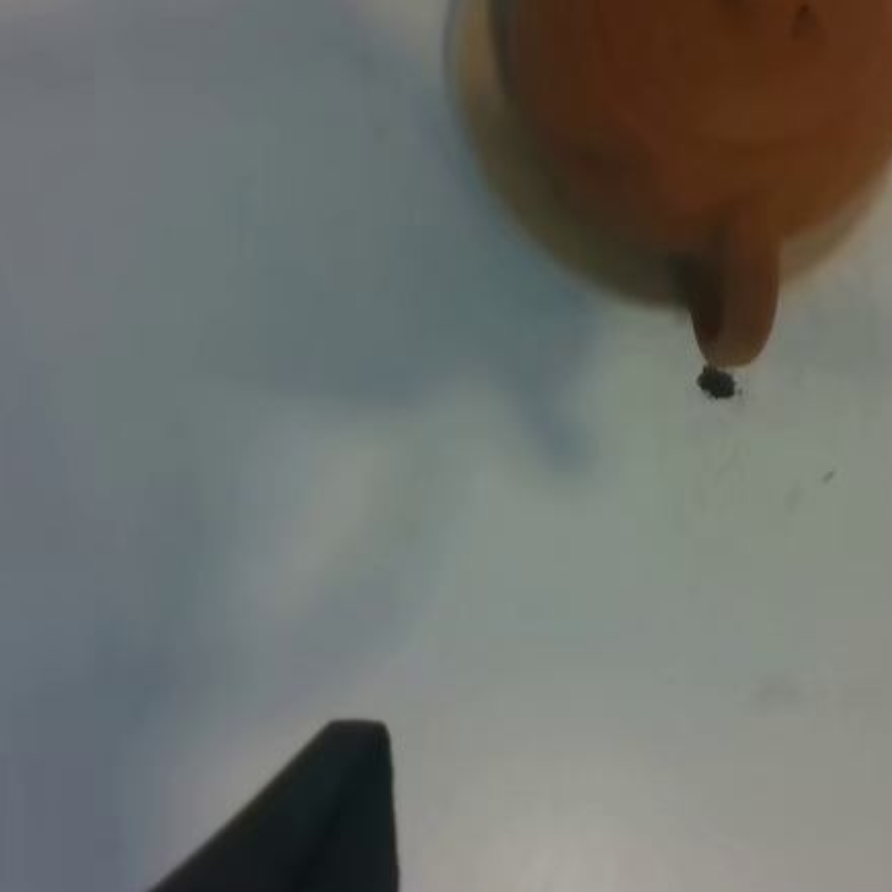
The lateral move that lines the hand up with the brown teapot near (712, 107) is 1.3 cm right.
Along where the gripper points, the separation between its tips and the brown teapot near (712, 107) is 13.6 cm.
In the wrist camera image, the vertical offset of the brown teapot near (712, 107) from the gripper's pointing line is 4.6 cm up.
